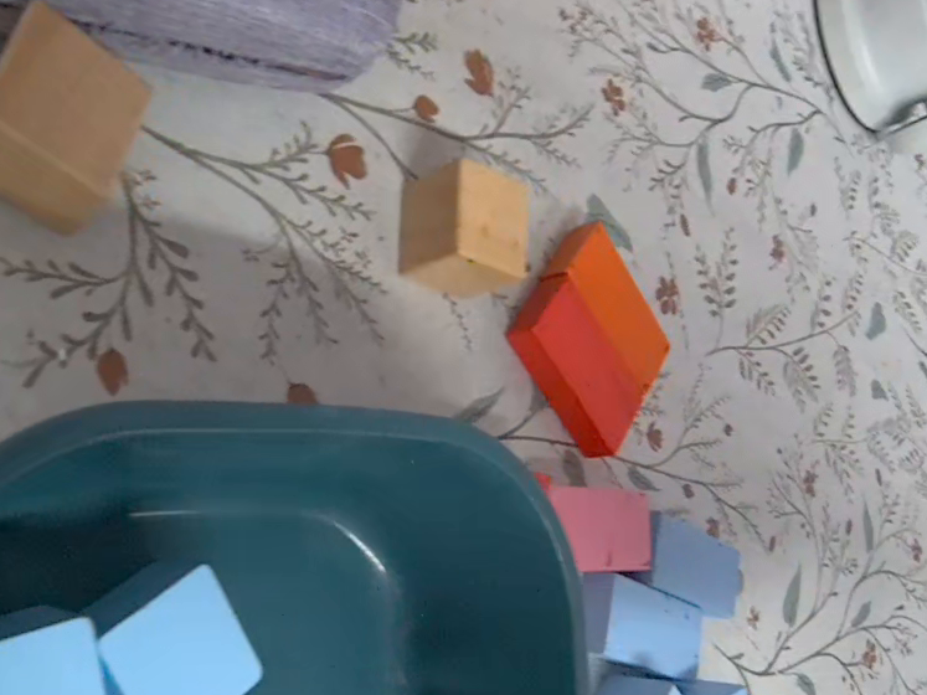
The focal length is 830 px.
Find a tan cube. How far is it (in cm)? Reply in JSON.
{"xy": [57, 116], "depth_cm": 17.6}
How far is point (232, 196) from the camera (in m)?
0.230
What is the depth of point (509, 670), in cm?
22.8
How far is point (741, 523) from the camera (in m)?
0.378
